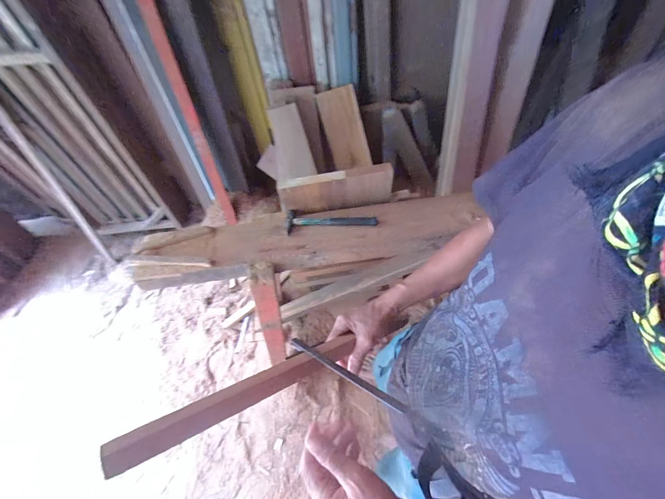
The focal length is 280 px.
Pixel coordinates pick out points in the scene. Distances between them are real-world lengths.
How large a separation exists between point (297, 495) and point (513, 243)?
3.917 ft

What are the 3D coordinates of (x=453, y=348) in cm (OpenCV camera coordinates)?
(14.2, 11.6, 33.1)

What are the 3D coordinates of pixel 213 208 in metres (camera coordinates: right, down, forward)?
(-0.645, -0.223, 1.523)

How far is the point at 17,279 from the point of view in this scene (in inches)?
57.68

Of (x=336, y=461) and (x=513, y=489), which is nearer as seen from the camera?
(x=513, y=489)

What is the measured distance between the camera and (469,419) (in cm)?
25.1

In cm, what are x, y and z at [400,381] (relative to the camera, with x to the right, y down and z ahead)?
(10.5, 20.4, 43.6)

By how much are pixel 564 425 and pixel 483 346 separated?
0.321 feet

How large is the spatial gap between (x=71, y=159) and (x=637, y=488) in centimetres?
185.9

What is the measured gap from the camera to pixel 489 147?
112.8cm

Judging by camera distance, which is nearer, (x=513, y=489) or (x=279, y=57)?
(x=513, y=489)

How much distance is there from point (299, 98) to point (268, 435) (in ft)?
4.470

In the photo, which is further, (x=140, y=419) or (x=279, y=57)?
(x=279, y=57)

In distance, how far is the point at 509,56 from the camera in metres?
0.926

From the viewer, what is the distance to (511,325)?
0.732 ft

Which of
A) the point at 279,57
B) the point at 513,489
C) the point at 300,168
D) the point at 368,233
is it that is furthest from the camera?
the point at 300,168

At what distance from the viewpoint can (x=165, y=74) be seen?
3.773ft

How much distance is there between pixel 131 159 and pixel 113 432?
1178mm

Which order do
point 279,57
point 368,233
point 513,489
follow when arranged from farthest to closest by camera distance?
point 279,57 → point 368,233 → point 513,489

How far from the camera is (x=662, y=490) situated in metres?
0.130

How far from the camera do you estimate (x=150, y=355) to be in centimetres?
129.1

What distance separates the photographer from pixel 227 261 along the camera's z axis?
2.439 ft

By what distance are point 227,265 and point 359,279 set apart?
452 mm
